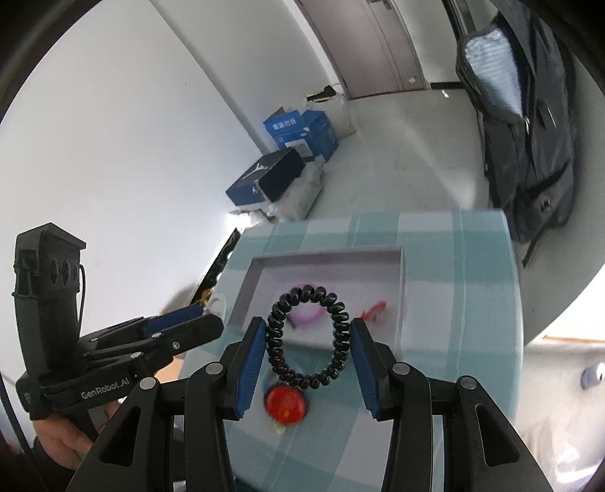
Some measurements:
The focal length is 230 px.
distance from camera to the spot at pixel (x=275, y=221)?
I'd say 111.5 centimetres.
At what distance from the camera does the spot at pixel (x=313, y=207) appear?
Depth: 110.7 centimetres.
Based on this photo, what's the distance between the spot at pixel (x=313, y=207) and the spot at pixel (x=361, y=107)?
I get 132.8 centimetres.
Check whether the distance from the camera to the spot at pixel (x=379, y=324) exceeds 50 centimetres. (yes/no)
No
